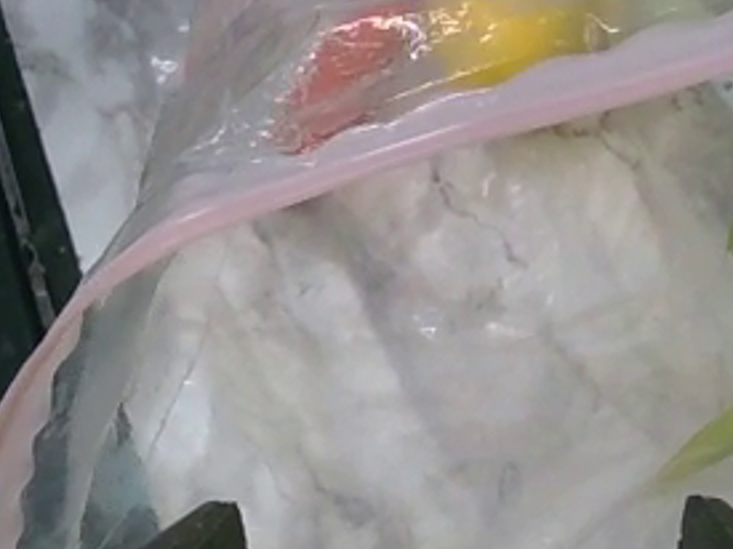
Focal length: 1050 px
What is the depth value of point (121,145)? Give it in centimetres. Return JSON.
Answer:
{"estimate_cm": 46.0}
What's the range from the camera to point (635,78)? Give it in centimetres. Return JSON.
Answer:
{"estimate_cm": 12.2}
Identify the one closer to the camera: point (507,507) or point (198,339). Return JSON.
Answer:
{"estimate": "point (507,507)"}
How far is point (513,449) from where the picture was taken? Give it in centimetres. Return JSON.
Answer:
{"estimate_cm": 31.9}
